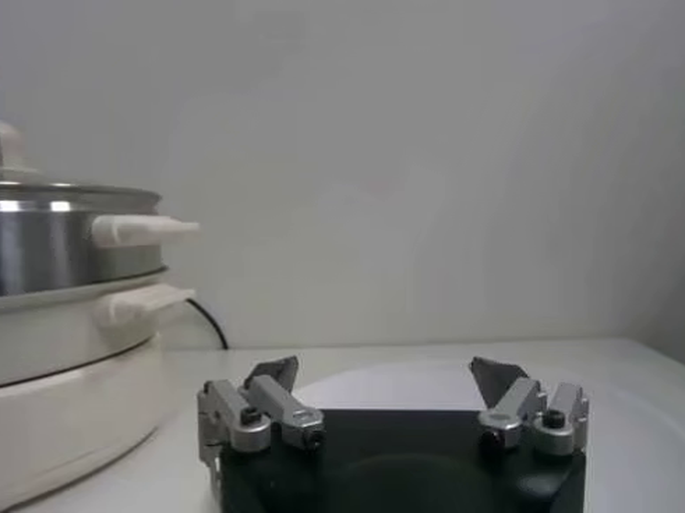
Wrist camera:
Pixel (x=567, y=180) sits 65 centimeters from the camera.
From the lens, pixel (x=131, y=216) is about 35 centimeters away.
The estimated distance from pixel (x=124, y=186) to pixel (x=170, y=75) is 18 centimeters.
